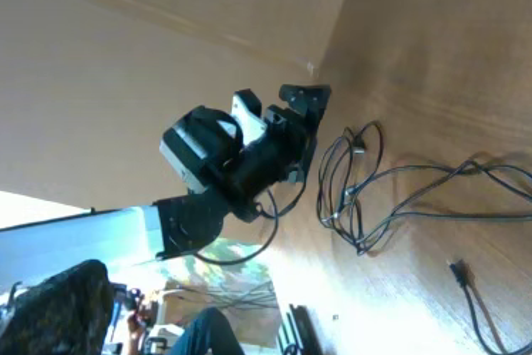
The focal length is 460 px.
(1) how far the small plug at (x=460, y=268) from gripper fingers
Give it in cm. Leave out the unit.
Solution: 32.3
